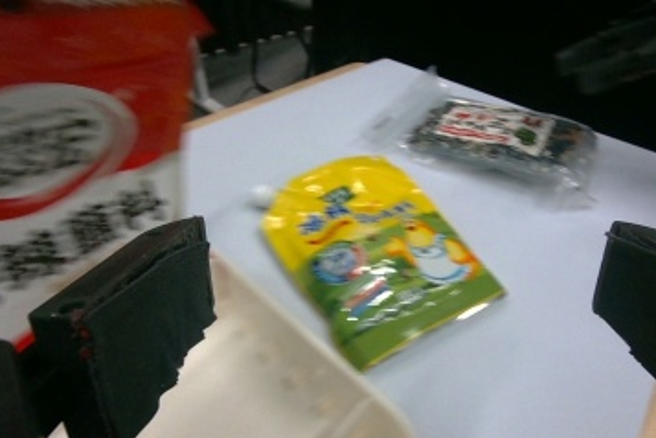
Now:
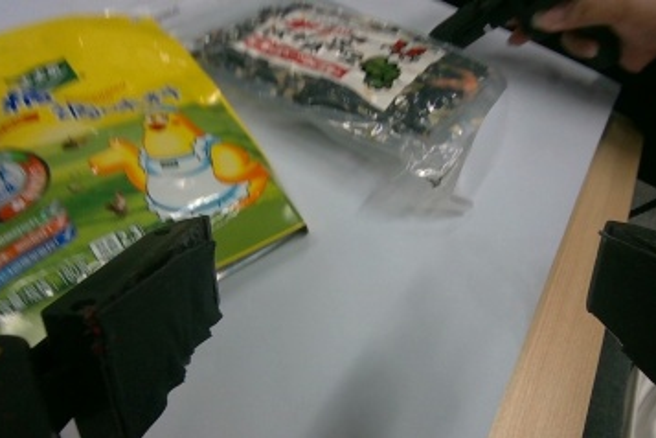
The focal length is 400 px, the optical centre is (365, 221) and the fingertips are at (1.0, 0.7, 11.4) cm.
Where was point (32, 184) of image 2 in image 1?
[360, 261]
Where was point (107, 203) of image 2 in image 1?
[400, 273]
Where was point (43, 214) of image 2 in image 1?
[370, 277]
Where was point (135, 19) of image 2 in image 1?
[375, 158]
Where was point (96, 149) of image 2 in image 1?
[384, 241]
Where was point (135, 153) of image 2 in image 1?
[404, 244]
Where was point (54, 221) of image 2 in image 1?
[377, 281]
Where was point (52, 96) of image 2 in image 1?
[349, 209]
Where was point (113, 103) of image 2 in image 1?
[379, 213]
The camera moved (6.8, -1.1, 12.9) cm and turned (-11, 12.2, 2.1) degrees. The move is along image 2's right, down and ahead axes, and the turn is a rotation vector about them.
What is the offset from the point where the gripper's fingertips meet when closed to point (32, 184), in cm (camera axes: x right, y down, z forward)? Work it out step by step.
Match in image 1: (360, 261)
Lens distortion: small
Without the rotation = (360, 261) rotated by (11, -12.2, -2.1) degrees = (273, 185)
Shift in x = 273 - 32 = 241 px
Pixels from centre = 273 - 365 = -92 px
Depth = (focal length * move right - pixels from centre * move ahead) / shift = (400 * 6.8 - (-92) * 12.9) / 241 = (2720 - (-1186.8)) / 241 = 3906.8 / 241 = 16.2 cm
Right of the camera: about -13.7 cm
Down from the camera: about -1.5 cm
Offset = (right, down, depth) - fingertips = (-13.7, -1.5, 16.2) - (1.0, 0.7, 11.4) = (-14.7, -2.2, 4.8) cm
Between the fingers? no
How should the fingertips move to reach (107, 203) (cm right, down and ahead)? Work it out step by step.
Match in image 1: (400, 273)
Lens distortion: small
Without the rotation = (400, 273) rotated by (11, -12.2, -2.1) degrees = (315, 196)
Shift in x = 315 - 107 = 208 px
Pixels from centre = 315 - 365 = -50 px
Depth = (focal length * move right - pixels from centre * move ahead) / shift = (400 * 6.8 - (-50) * 12.9) / 208 = (2720 - (-645)) / 208 = 3365 / 208 = 16.2 cm
Right of the camera: about -10.6 cm
Down from the camera: about -0.7 cm
Offset = (right, down, depth) - fingertips = (-10.6, -0.7, 16.2) - (1.0, 0.7, 11.4) = (-11.6, -1.4, 4.8) cm
Between the fingers? no
